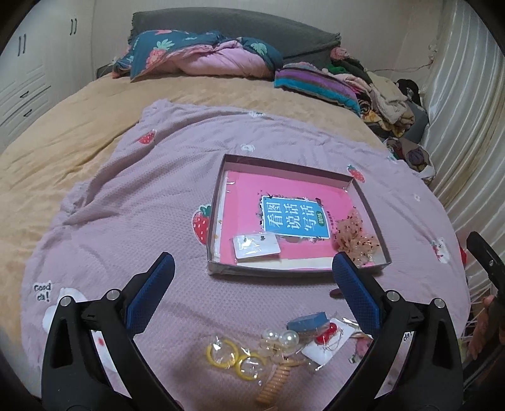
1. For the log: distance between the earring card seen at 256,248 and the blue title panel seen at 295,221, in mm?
97 mm
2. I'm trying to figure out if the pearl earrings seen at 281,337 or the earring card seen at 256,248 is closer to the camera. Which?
the pearl earrings
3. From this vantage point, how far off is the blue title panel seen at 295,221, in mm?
332 mm
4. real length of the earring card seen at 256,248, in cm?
6.5 cm
